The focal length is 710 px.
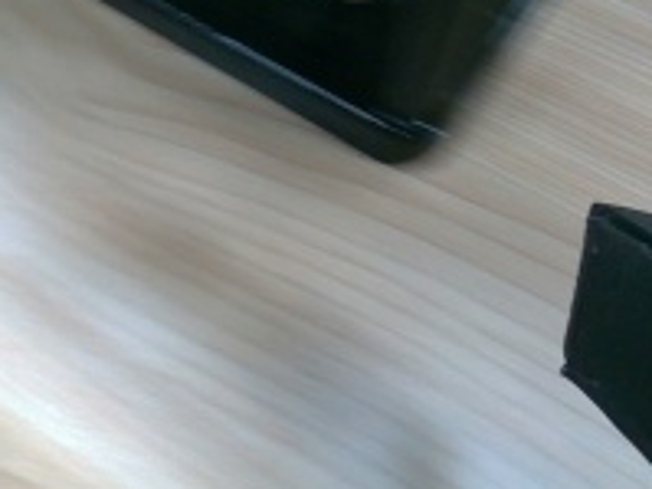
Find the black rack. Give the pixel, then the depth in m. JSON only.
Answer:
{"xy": [253, 11], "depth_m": 0.182}

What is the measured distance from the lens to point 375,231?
17.1cm

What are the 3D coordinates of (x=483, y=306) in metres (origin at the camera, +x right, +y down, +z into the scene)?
(0.033, 0.013, 0.165)

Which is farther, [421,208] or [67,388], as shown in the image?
[421,208]

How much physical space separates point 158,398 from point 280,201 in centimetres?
5.4

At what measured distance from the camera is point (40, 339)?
15.2 centimetres

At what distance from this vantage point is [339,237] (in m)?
0.169

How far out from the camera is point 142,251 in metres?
0.163

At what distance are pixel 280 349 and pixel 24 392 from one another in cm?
5.6

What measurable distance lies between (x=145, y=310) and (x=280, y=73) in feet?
0.218

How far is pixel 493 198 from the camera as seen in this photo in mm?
177

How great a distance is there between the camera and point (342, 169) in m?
0.177

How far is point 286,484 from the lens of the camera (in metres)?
0.145

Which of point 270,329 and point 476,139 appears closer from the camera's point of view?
point 270,329

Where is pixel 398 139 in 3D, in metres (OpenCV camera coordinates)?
(0.016, -0.025, 0.171)

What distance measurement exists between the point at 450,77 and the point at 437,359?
60 mm

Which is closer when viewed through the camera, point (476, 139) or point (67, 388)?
point (67, 388)

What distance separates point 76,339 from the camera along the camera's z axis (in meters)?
0.153
